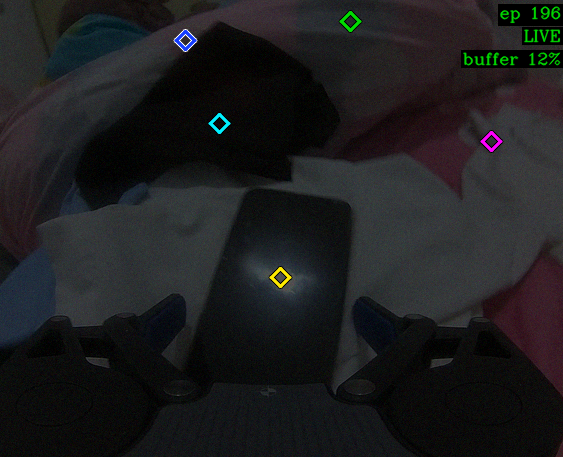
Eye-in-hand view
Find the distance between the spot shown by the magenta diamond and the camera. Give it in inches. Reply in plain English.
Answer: Along the camera's viewing axis, the spot shown by the magenta diamond is 16.0 inches out.
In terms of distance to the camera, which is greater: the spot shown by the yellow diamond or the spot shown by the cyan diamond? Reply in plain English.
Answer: Of the pair the spot shown by the yellow diamond and the spot shown by the cyan diamond, the one farther out is the spot shown by the cyan diamond.
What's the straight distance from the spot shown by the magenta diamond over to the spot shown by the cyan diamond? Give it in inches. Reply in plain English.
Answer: The spot shown by the magenta diamond and the spot shown by the cyan diamond are 17.2 inches apart.
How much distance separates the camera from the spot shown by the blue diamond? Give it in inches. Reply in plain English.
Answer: The spot shown by the blue diamond sits 11.4 inches from the camera.
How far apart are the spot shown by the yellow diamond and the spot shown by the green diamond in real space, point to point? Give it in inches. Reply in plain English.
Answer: The estimated distance from the spot shown by the green diamond to the spot shown by the yellow diamond is 13.9 inches.
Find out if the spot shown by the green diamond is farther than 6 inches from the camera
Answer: yes
